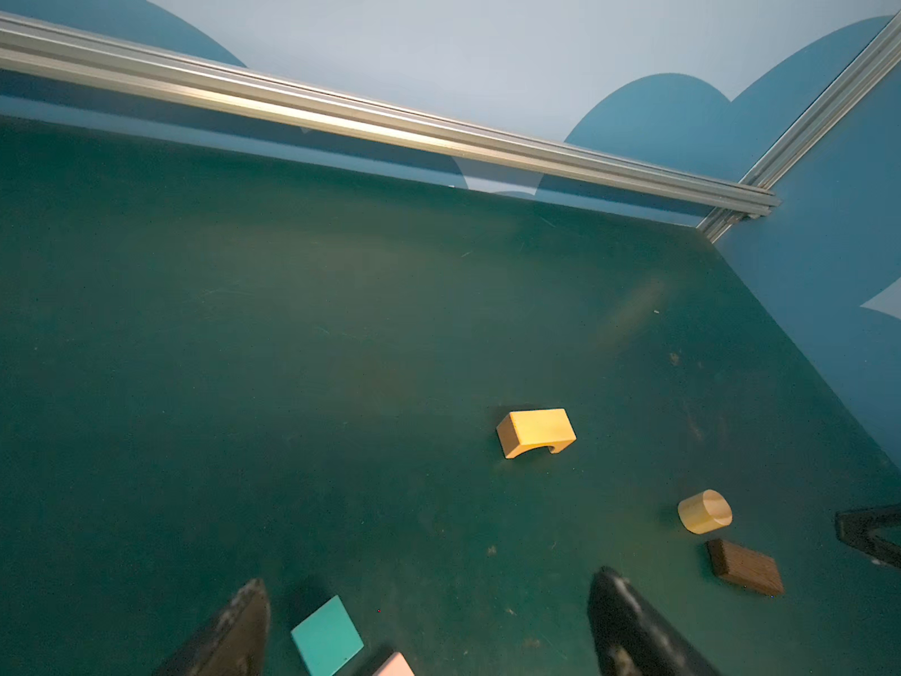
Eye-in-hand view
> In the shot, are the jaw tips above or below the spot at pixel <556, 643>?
above
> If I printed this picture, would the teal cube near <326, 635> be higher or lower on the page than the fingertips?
lower
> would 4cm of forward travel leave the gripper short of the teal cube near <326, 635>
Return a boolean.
true
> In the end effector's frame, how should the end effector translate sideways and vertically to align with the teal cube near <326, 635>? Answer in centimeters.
5.3 left, 12.7 down
